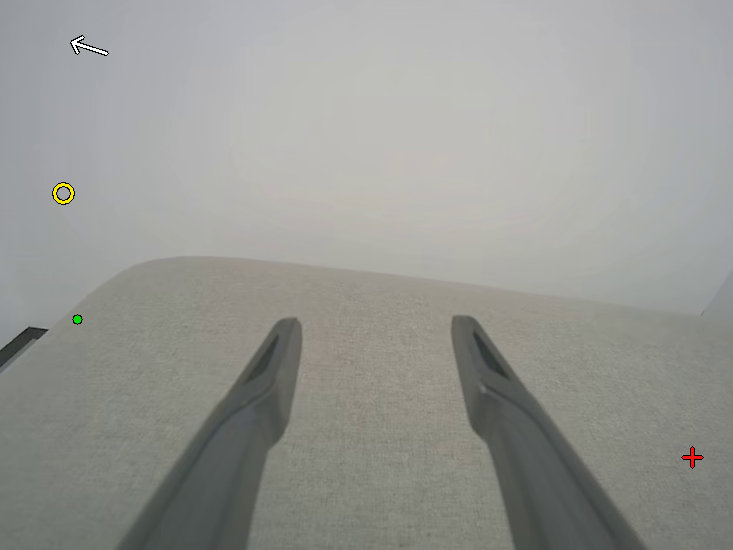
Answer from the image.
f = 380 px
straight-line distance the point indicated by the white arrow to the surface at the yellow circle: 25.0 cm
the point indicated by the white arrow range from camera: 49.9 cm
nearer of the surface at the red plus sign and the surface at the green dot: the surface at the red plus sign
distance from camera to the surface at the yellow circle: 63.6 cm
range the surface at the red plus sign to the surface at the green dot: 52.8 cm
